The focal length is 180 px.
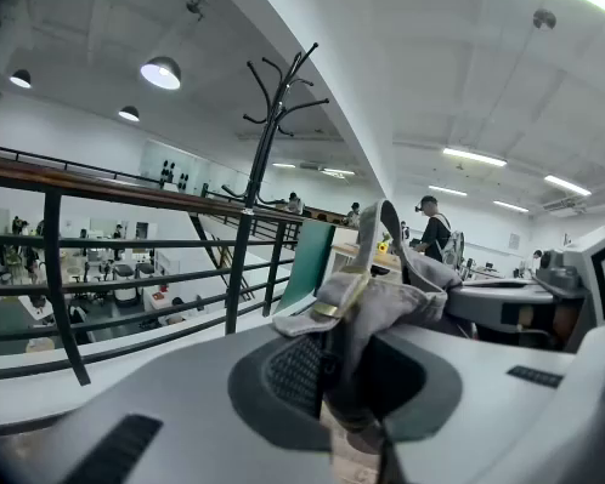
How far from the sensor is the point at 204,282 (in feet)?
12.699

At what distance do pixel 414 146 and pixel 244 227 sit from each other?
4560 millimetres

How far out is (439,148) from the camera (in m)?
3.152

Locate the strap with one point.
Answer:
(367, 238)

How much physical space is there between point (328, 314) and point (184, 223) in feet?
15.641

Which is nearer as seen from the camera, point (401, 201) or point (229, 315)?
point (229, 315)

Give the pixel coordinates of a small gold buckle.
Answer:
[324, 311]

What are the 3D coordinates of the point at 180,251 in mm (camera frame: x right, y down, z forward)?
(-2880, 264, 4074)

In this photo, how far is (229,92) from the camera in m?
3.396

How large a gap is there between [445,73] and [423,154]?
2589 mm

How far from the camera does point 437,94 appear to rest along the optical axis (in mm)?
1880

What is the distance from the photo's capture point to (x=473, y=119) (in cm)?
195.1

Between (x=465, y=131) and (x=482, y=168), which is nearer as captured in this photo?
(x=465, y=131)

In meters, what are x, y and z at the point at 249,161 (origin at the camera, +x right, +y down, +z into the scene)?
(-1.876, -2.703, 5.949)

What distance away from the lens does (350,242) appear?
9.236ft

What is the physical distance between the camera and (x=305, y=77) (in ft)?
3.871

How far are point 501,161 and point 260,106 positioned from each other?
5247 millimetres

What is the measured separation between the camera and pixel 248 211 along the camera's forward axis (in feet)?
2.347

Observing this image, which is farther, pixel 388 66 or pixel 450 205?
pixel 450 205
